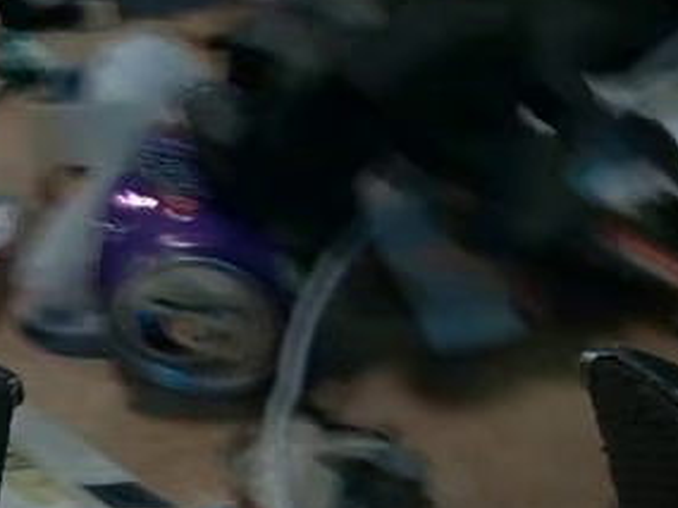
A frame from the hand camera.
[INFO] distance from camera to point x=208, y=254: 26.8 cm.
[INFO] point x=662, y=70 camera range: 34.3 cm.
[INFO] point x=194, y=165 z distance from camera: 29.4 cm.
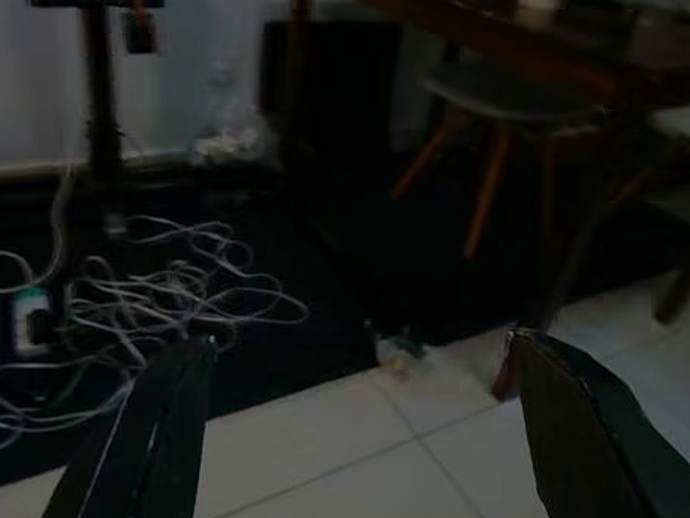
[INFO] distance from camera to point x=241, y=141: 153.2 cm.
[INFO] point x=367, y=361 camera range: 120.4 cm.
[INFO] point x=159, y=415 z distance from camera: 7.9 cm.
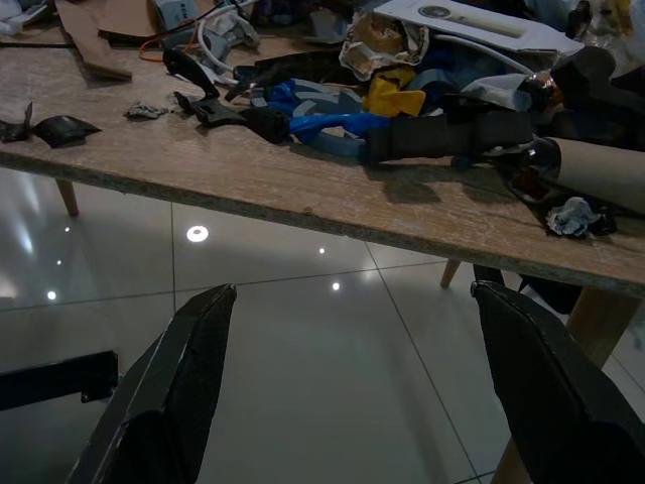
[INFO] distance from camera to point x=63, y=57: 30.2 cm.
[INFO] point x=382, y=38 camera range: 35.2 cm.
[INFO] point x=466, y=72 z distance from camera: 32.5 cm.
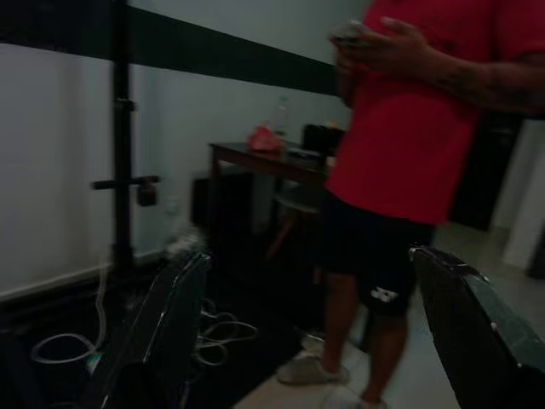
[INFO] distance from camera to point x=511, y=103: 67.4 cm.
[INFO] point x=506, y=32 camera range: 67.0 cm.
[INFO] point x=361, y=283 z distance from camera: 88.7 cm.
